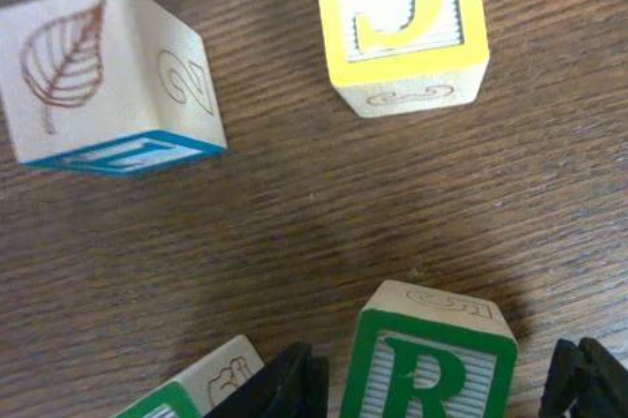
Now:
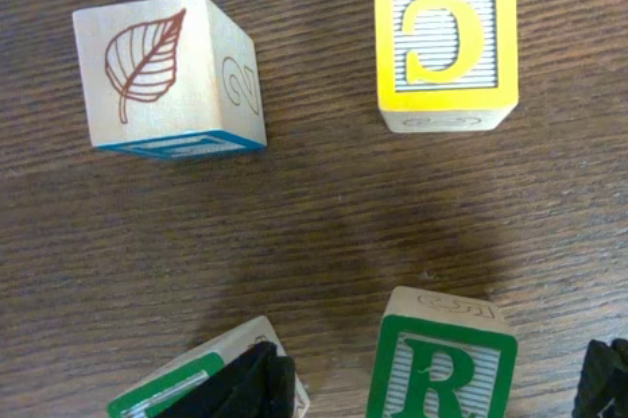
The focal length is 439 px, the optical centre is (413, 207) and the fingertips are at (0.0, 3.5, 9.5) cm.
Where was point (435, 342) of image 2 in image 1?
[421, 343]
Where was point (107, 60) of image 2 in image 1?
[25, 64]
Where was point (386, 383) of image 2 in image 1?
[362, 388]
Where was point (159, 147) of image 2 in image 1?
[101, 159]
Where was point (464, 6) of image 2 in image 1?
out of view
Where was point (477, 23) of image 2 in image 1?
out of view
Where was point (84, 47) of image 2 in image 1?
[0, 53]
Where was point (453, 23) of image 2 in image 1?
out of view
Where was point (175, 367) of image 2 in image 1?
[136, 403]
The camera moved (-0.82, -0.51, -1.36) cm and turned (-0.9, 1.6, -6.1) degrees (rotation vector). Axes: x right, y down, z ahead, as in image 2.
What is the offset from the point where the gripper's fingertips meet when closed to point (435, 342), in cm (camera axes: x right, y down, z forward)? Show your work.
In image 1: (421, 343)
Lens distortion: small
Without the rotation = (421, 343) rotated by (0.9, -1.6, 6.1) degrees = (395, 335)
Shift in x = 395 - 435 = -40 px
Pixels from centre = 395 - 413 = -18 px
Depth = (focal length * move right - pixels from centre * move ahead) / shift = (439 * (-0.82) - (-18) * (-1.36)) / (-40) = (-359.98 - 24.48) / (-40) = -384.46 / (-40) = 9.6 cm
Right of the camera = (x - centre x) * depth / focal length = (435 - 413) * 9.6 / 439 = 0.5 cm
Down from the camera = (y - centre y) * depth / focal length = (342 - 207) * 9.6 / 439 = 3.0 cm
Offset = (right, down, depth) - fingertips = (0.5, 3.0, 9.6) - (0.0, 3.5, 9.5) = (0.5, -0.5, 0.1) cm
Would the fingertips close on that exact spot? yes
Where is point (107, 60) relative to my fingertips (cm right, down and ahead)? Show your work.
In image 1: (25, 64)
Lens distortion: small
Without the rotation = (25, 64) rotated by (0.9, -1.6, 6.1) degrees = (19, 10)
Shift in x = 19 - 107 = -88 px
Pixels from centre = 19 - 413 = -394 px
Depth = (focal length * move right - pixels from centre * move ahead) / shift = (439 * (-0.82) - (-394) * (-1.36)) / (-88) = (-359.98 - 535.84) / (-88) = -895.82 / (-88) = 10.2 cm
Right of the camera = (x - centre x) * depth / focal length = (107 - 413) * 10.2 / 439 = -7.1 cm
Down from the camera = (y - centre y) * depth / focal length = (60 - 207) * 10.2 / 439 = -3.4 cm
Offset = (right, down, depth) - fingertips = (-7.1, -3.4, 10.2) - (0.0, 3.5, 9.5) = (-7.1, -6.9, 0.7) cm
Would the fingertips close on that exact spot? no
